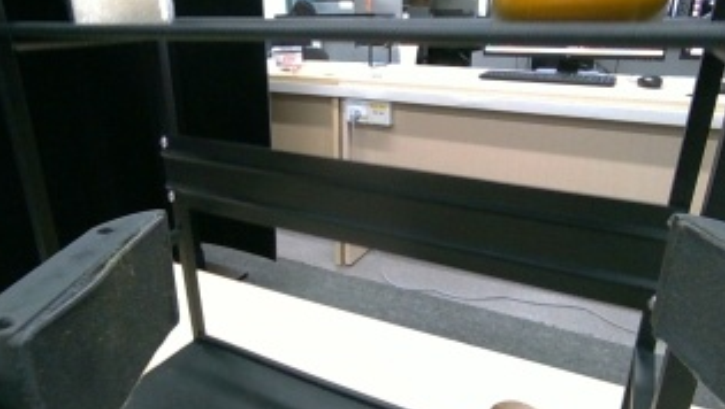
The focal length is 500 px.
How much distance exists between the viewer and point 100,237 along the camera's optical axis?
0.082 meters

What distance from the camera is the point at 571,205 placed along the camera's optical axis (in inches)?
9.83

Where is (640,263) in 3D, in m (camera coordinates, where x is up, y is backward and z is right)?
(-0.028, -0.240, 0.134)

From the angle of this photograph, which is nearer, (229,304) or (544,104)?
(229,304)

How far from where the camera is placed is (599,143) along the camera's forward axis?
135.4 cm

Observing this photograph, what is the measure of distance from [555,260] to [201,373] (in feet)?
1.109

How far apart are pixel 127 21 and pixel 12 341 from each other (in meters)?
0.257

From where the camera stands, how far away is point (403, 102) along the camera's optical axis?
5.170 ft

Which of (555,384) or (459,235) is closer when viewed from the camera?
(459,235)

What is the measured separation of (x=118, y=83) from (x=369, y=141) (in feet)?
2.538

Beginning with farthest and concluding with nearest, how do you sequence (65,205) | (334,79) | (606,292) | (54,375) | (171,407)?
(334,79) > (65,205) > (171,407) > (606,292) > (54,375)

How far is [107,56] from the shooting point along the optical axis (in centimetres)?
126.2

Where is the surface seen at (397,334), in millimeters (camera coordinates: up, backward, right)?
(-135, -524, 36)

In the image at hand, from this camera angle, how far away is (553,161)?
1430 mm

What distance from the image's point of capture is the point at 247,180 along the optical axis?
34.8cm

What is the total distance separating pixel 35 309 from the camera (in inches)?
2.45

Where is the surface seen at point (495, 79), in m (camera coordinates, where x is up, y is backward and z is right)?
(0.407, -1.610, 0.433)

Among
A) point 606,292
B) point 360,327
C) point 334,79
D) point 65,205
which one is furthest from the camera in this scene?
point 334,79

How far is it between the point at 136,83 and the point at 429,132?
2.809ft

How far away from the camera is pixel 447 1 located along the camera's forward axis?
597.7cm

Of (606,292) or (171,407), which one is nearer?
(606,292)

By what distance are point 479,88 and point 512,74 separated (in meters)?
0.240

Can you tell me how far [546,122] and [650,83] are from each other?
0.336 m
